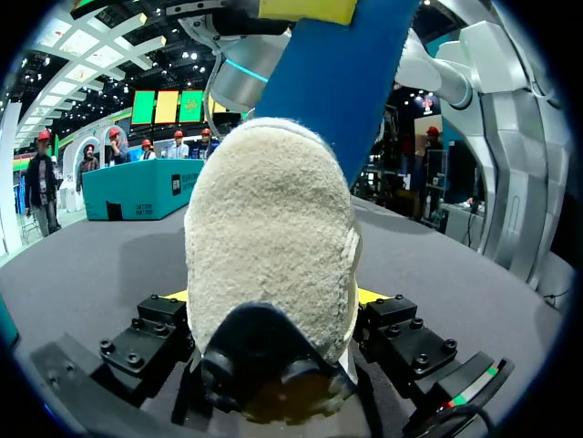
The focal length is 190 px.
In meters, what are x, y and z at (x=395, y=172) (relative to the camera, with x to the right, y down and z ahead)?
(1.667, -0.675, 2.481)

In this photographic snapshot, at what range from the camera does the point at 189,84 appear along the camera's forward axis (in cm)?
388.7

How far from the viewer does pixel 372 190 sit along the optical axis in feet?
9.209

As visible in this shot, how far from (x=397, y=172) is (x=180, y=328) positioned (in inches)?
121.72

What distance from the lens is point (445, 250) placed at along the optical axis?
0.783 feet

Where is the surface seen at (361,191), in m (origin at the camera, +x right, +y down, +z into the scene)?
(1.157, -0.392, 2.723)

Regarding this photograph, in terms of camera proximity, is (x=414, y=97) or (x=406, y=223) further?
(x=414, y=97)

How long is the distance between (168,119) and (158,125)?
0.328m

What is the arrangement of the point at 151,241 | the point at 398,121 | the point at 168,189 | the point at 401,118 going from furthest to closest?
1. the point at 401,118
2. the point at 398,121
3. the point at 168,189
4. the point at 151,241

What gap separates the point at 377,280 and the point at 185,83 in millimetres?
5943

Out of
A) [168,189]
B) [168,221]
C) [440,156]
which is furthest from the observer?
[440,156]

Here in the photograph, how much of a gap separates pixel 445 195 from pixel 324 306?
2.284 metres

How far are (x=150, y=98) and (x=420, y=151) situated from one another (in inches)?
252.01

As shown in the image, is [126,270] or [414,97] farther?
[414,97]

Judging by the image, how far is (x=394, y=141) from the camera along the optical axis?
233.2 cm

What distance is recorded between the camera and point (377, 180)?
2725 mm

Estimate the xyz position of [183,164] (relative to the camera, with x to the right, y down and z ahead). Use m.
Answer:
(-0.293, -0.153, 0.494)

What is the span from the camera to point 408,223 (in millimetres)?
396

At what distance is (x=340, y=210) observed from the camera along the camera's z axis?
0.060 metres

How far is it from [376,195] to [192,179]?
2.819 meters

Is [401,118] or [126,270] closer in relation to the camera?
[126,270]

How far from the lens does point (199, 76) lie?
12.833 feet

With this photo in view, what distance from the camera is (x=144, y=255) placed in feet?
0.701
